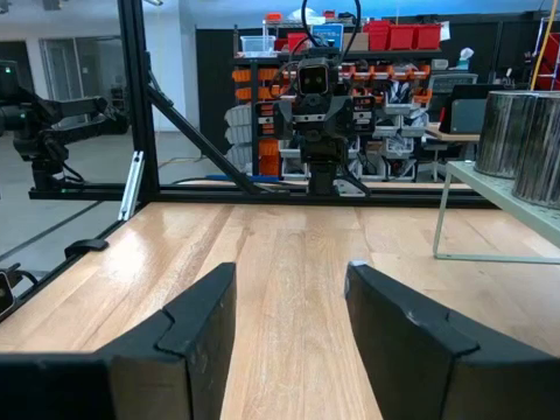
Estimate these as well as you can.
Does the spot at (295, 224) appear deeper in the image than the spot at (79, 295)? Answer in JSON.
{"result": true}
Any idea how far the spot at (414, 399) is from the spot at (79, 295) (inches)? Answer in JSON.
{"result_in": 17.8}
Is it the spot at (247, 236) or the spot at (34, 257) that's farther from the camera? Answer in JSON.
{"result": "spot at (34, 257)"}
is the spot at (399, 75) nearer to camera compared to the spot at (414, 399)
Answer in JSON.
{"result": false}
